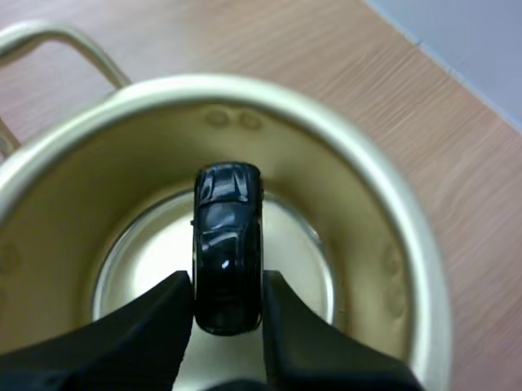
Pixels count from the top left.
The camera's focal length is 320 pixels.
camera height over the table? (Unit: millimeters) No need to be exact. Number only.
176
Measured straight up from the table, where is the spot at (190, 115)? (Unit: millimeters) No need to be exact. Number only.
68
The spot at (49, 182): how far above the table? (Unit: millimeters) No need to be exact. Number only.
67
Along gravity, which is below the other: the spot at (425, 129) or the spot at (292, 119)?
spot at (425, 129)
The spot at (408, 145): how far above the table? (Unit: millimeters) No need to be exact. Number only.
0
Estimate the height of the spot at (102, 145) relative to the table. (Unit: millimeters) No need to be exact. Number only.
66
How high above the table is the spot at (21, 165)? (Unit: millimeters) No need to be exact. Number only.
75
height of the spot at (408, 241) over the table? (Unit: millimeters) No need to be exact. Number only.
73
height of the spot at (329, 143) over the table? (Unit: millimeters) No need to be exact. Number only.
71
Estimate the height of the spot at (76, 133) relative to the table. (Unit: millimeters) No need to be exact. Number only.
74
